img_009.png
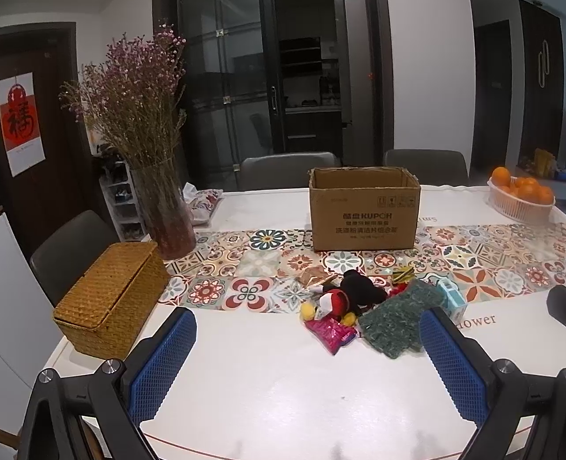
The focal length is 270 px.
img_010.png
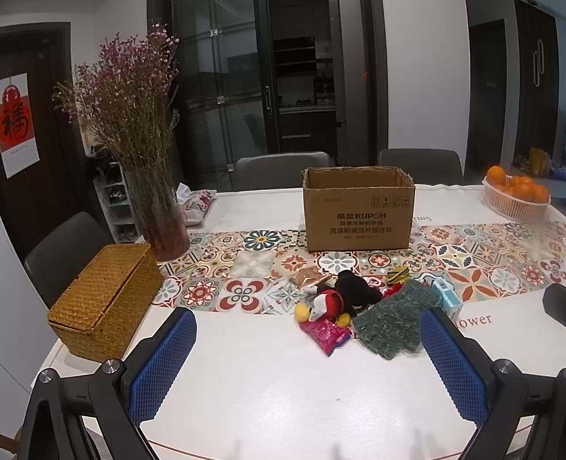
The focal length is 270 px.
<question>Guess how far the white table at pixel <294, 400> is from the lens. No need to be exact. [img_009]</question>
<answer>roughly 32 cm</answer>
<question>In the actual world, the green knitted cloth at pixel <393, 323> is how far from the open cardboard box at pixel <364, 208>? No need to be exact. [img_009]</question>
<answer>roughly 26 cm</answer>
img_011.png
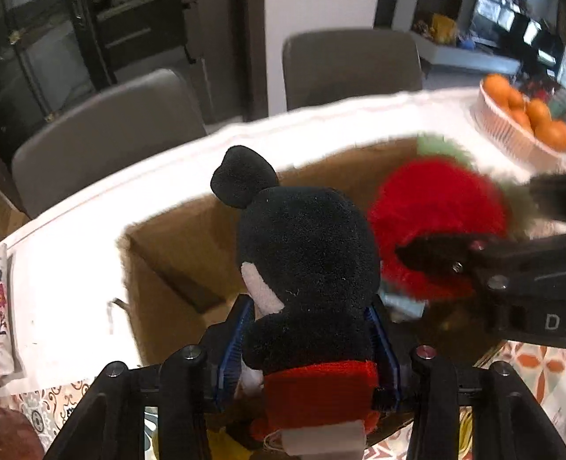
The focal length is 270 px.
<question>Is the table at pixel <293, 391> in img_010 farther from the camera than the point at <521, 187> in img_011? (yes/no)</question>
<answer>yes</answer>
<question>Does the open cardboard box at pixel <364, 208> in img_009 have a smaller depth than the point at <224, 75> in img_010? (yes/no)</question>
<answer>yes</answer>
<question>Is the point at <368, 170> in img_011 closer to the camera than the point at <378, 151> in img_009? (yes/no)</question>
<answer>yes</answer>
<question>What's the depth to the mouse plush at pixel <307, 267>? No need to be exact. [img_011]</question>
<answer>roughly 9 cm</answer>
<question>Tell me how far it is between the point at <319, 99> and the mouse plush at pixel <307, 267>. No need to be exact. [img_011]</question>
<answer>roughly 47 cm</answer>
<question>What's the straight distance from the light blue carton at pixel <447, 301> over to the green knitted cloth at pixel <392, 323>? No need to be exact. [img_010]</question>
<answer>roughly 10 cm</answer>
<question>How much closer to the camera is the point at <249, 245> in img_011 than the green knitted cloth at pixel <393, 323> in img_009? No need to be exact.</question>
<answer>27 cm</answer>
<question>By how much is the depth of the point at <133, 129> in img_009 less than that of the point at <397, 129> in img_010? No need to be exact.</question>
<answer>107 cm</answer>
